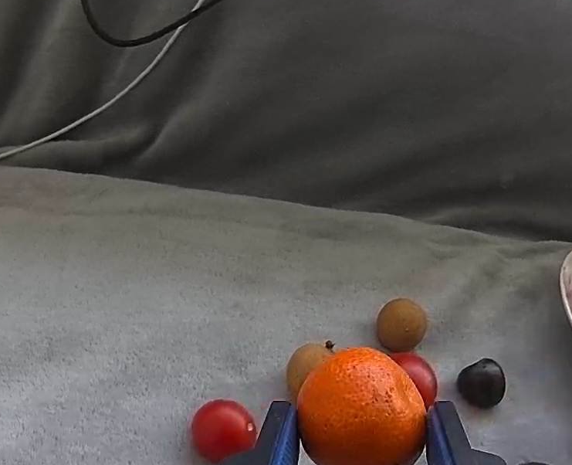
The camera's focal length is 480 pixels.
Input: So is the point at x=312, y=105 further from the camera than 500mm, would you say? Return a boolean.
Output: False
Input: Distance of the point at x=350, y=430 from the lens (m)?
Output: 0.103m.
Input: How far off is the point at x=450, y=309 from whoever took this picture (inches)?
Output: 9.9in.
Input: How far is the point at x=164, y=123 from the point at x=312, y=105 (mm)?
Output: 105mm.
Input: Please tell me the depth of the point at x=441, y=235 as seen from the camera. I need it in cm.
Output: 31.2cm.
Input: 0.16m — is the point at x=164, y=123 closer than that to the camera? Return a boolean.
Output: False
